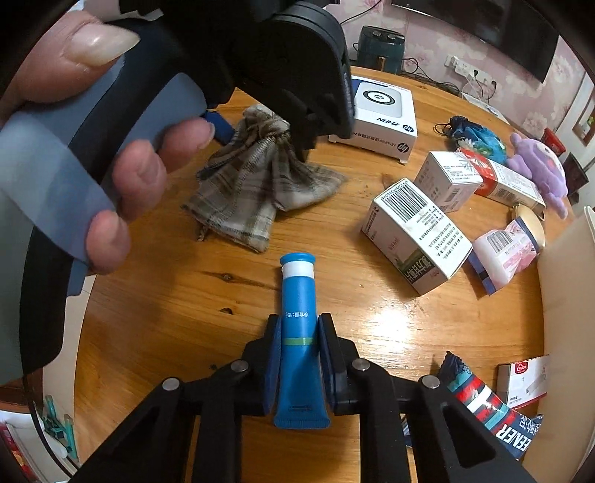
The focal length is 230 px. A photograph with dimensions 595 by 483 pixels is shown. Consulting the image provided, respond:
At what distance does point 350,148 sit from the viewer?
192mm

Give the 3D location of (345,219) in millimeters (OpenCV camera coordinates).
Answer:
(31, -30, 159)

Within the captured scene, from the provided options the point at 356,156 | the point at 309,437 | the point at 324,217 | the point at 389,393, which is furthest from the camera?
the point at 356,156

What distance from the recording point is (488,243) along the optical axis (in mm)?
128

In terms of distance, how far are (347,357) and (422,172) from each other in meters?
0.155

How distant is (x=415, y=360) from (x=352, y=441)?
0.063 meters

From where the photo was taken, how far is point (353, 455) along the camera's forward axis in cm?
9.8

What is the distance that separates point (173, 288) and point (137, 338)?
1.90 inches

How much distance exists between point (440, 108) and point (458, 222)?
230 millimetres

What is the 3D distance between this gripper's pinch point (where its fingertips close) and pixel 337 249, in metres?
0.054

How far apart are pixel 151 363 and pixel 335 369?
12.7cm

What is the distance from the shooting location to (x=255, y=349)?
90 mm

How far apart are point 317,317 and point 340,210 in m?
0.078

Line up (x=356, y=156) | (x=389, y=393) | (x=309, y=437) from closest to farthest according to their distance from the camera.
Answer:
(x=389, y=393) → (x=309, y=437) → (x=356, y=156)

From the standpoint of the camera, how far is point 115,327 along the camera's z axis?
0.425ft

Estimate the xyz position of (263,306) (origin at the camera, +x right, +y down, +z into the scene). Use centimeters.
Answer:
(-2.3, 2.7, 13.6)

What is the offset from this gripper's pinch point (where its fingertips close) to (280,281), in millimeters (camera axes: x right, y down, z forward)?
(-14, -24, 13)

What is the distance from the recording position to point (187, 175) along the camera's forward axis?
0.598 feet

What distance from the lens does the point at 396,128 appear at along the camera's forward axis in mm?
167

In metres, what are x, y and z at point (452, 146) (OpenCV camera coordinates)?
(0.176, -0.134, 0.199)

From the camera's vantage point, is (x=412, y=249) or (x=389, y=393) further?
(x=412, y=249)

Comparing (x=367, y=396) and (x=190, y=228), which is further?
(x=190, y=228)

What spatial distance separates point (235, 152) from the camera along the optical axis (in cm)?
16.1

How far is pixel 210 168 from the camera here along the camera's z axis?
0.553ft

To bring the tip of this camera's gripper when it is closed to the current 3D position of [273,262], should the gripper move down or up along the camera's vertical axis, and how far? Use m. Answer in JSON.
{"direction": "up", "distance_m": 0.036}

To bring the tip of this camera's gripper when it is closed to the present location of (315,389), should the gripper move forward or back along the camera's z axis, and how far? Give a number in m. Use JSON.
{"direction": "back", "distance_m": 0.033}

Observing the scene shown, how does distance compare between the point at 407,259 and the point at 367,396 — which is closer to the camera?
the point at 367,396
